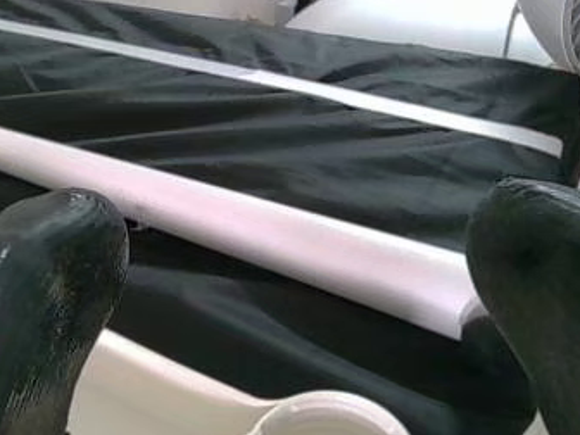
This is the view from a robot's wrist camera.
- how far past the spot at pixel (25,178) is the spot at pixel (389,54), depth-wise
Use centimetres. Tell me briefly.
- Something like 20.6 cm.
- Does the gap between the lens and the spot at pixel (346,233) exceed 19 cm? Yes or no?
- yes
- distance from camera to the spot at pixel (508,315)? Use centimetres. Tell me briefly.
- Roughly 9.5 cm.
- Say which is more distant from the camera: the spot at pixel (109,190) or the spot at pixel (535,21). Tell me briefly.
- The spot at pixel (535,21).
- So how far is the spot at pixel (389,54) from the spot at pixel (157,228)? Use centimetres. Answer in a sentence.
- My estimate is 32.4 cm.
